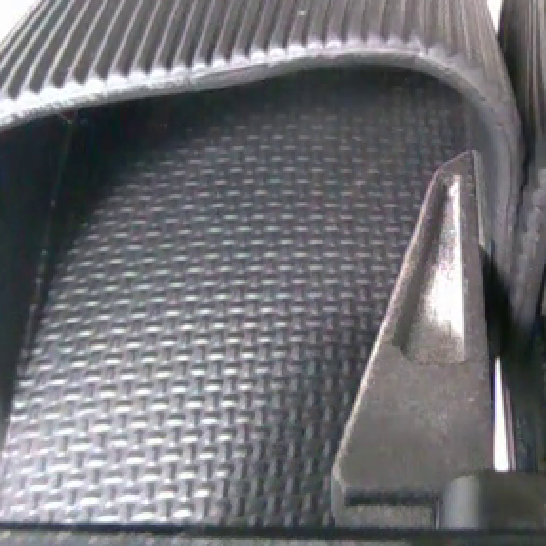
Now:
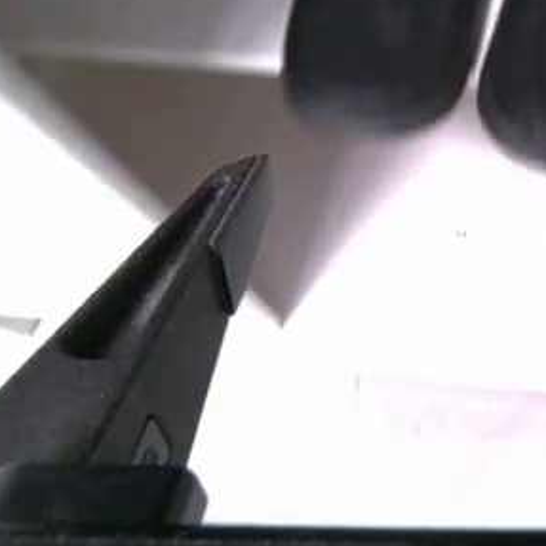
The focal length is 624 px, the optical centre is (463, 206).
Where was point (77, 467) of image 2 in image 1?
on the gripper
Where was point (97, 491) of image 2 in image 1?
on the gripper
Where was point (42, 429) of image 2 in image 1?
on the gripper
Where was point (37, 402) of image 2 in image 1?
on the gripper
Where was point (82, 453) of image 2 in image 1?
on the gripper
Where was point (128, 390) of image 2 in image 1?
on the gripper
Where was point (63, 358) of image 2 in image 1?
on the gripper
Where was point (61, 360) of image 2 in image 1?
on the gripper
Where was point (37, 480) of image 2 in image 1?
on the gripper
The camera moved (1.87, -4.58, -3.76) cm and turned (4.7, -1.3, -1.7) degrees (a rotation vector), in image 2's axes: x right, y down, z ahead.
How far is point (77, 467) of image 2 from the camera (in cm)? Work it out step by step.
In image 1: it moves with the camera, so can't triangulate
Estimated depth: about 6.1 cm
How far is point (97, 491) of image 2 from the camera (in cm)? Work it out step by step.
In image 1: it moves with the camera, so can't triangulate
Estimated depth: about 5.9 cm
